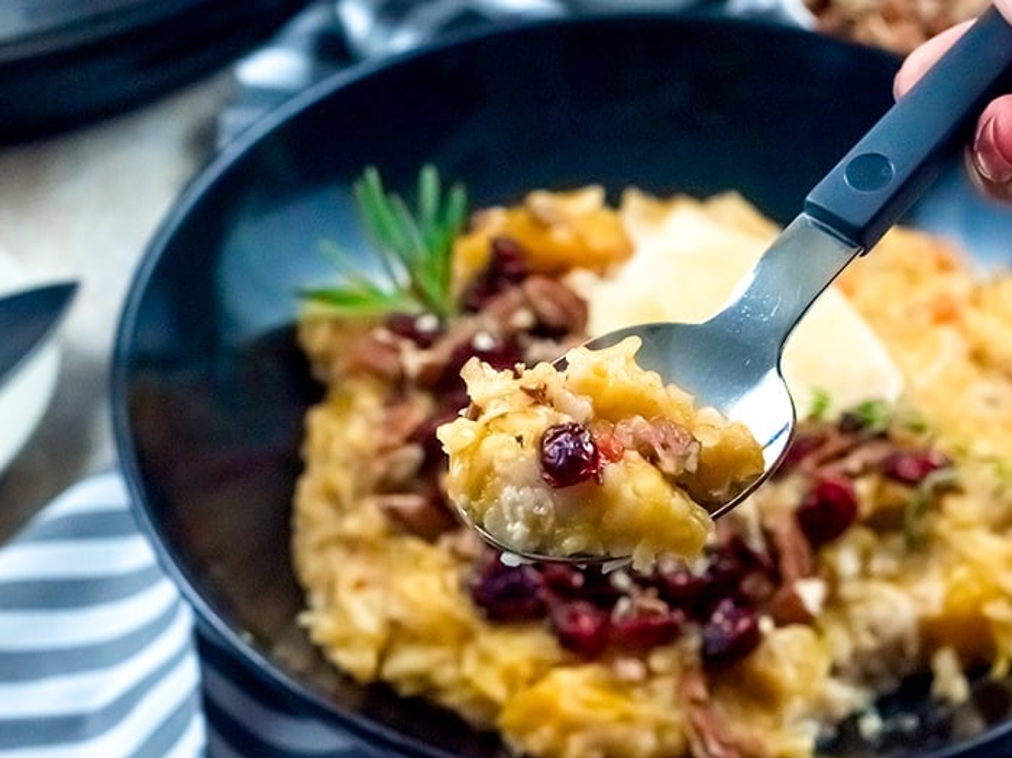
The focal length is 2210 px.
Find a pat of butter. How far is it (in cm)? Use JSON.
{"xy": [711, 272], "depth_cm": 42.1}
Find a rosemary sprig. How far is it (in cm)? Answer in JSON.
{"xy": [398, 252], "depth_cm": 42.2}
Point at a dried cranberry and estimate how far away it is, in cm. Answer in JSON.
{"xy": [579, 583], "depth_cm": 37.9}
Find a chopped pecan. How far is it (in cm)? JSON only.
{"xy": [788, 567], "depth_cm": 38.3}
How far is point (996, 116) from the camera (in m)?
0.334
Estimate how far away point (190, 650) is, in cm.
39.3
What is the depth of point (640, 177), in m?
0.467
